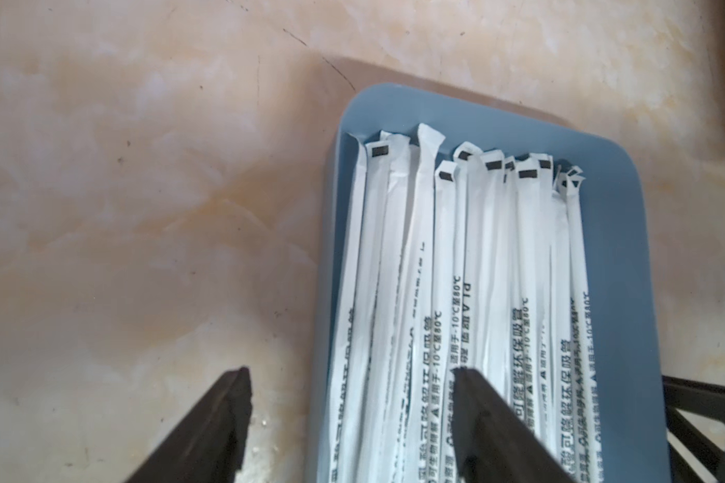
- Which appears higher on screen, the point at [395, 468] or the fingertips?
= The fingertips
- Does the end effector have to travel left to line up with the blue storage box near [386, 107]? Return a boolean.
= False
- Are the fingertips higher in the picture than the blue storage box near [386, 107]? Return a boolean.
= False
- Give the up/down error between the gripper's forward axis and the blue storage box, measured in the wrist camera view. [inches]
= up 1.8
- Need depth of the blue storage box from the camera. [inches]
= 6.7
